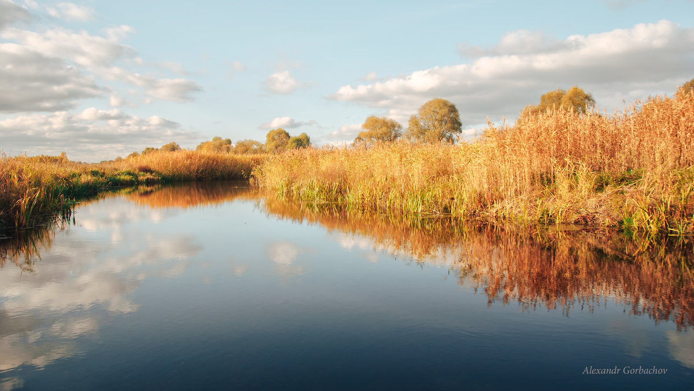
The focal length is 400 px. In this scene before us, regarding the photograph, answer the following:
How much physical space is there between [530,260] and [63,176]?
1617cm

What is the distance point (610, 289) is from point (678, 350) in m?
1.35

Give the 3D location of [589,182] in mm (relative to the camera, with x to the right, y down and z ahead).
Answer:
(4630, -254, 7703)

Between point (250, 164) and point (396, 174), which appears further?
point (250, 164)

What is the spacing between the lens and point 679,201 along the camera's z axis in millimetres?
6594

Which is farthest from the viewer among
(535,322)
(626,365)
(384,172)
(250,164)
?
(250,164)

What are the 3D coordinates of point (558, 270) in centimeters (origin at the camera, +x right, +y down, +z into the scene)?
(257, 90, 489)

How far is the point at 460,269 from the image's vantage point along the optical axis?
201 inches

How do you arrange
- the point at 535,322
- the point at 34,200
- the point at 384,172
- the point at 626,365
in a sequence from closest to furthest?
the point at 626,365 → the point at 535,322 → the point at 34,200 → the point at 384,172

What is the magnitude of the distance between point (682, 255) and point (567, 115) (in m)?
4.93

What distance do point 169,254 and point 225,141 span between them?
5638cm

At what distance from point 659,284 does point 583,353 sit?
7.17 feet

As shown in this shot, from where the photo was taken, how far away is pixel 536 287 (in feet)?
14.1

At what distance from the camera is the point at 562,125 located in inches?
356

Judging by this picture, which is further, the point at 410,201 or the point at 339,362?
the point at 410,201

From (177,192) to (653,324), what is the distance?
18005 millimetres

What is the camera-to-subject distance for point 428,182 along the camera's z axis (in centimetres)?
1038

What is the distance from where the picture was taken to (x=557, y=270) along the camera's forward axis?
4887 millimetres

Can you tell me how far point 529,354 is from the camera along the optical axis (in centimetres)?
288

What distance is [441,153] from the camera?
11.4 m

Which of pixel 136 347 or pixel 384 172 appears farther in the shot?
pixel 384 172

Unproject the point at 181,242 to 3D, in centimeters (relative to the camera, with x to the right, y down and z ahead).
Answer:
(-281, 81, 687)

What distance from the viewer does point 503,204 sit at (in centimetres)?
826
